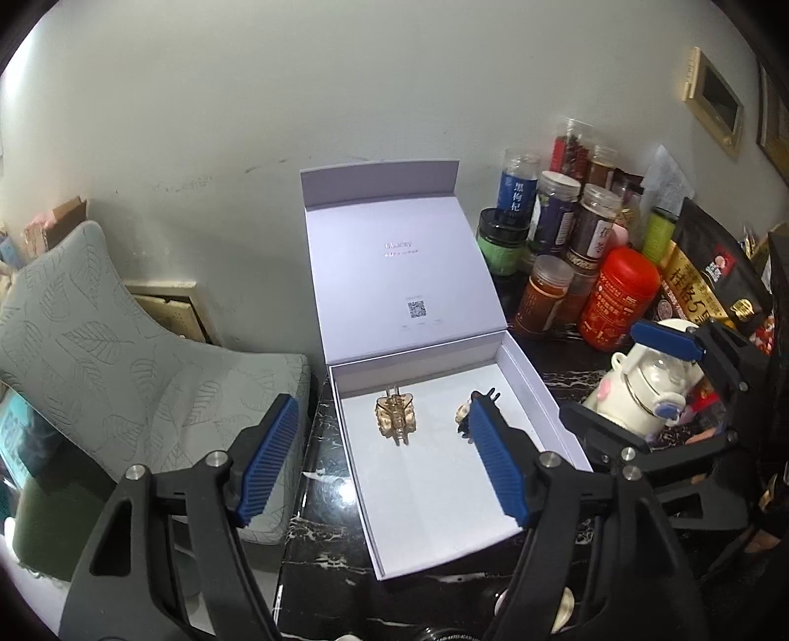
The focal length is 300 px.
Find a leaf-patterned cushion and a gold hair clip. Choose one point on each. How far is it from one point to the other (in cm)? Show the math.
Leaf-patterned cushion: pixel (135, 392), depth: about 50.0 cm
Gold hair clip: pixel (395, 417), depth: about 31.3 cm
Offset across the image: about 58.3 cm
Depth offset = 50.0 - 31.3 = 18.7 cm
Straight-line distance = sqrt(offset across the image^2 + depth offset^2) = sqrt(58.3^2 + 18.7^2) = 61.2 cm
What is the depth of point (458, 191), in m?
0.466
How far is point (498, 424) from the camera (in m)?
0.093
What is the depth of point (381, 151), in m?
0.437
